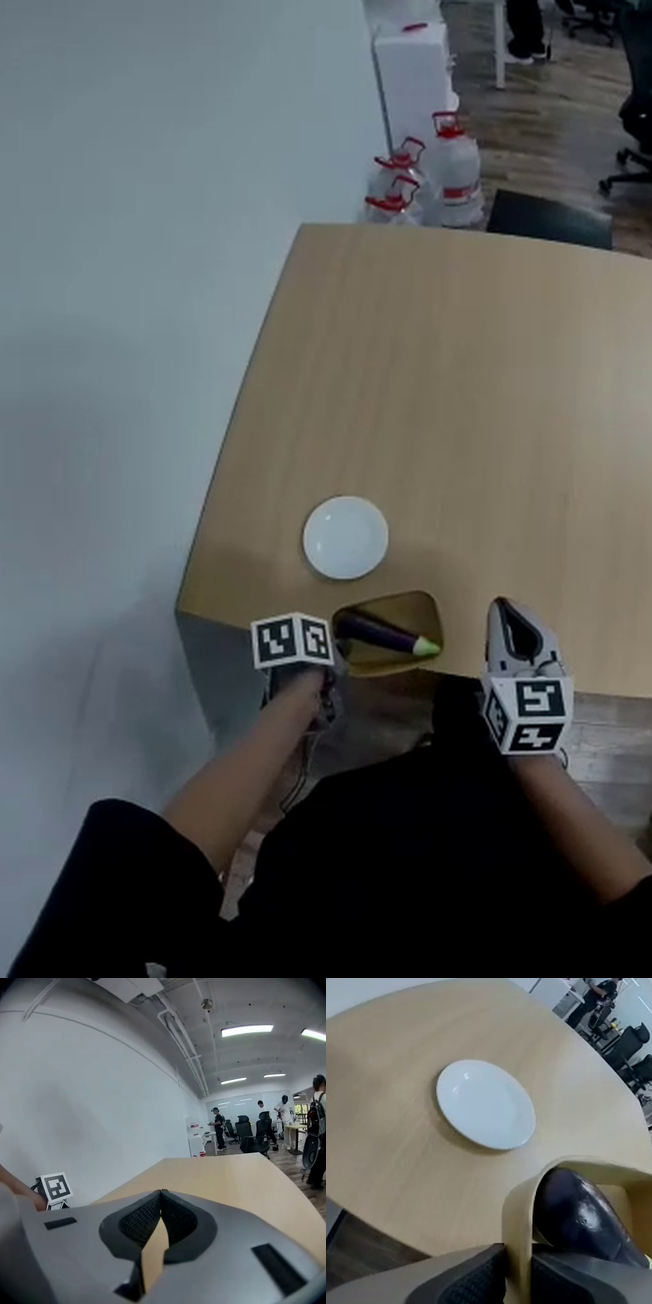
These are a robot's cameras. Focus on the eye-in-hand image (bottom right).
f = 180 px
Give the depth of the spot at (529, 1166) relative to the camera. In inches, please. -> 9.1 inches
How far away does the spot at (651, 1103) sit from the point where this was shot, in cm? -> 245.1 centimeters
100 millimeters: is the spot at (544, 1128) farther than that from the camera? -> Yes
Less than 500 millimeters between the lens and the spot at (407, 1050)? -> Yes
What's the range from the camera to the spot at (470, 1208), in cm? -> 17.3 centimeters
